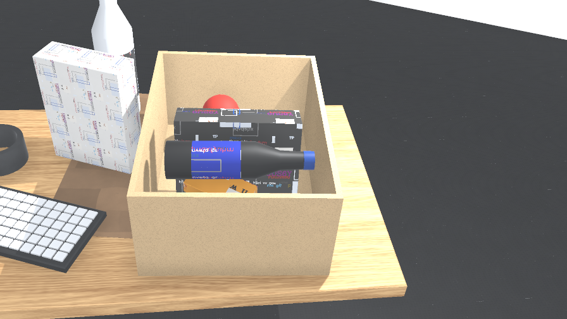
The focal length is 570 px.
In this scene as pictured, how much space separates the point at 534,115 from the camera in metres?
2.492

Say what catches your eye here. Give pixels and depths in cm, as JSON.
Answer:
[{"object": "box", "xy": [90, 104], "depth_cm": 98.6}, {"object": "bottle", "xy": [230, 159], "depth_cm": 87.0}]

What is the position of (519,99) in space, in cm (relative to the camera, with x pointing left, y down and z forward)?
(-106.7, -27.0, 258.4)

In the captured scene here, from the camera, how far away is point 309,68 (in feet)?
3.673

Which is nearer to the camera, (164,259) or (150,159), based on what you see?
(164,259)

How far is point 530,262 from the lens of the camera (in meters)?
1.831

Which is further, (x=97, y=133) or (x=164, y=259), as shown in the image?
(x=97, y=133)

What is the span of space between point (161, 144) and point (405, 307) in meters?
0.943

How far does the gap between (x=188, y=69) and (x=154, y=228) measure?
1.288 feet

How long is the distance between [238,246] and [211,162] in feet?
0.438

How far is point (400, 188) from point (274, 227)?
1299 mm

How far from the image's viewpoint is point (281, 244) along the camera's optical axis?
86.2 centimetres

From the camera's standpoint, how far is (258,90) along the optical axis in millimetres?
1146

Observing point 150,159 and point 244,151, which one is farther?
point 150,159

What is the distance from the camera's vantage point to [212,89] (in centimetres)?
113.8

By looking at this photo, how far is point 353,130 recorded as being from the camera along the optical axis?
2.317 meters

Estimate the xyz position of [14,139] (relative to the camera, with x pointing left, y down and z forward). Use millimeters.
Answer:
(508, -38, 1083)

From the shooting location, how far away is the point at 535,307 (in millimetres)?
1695
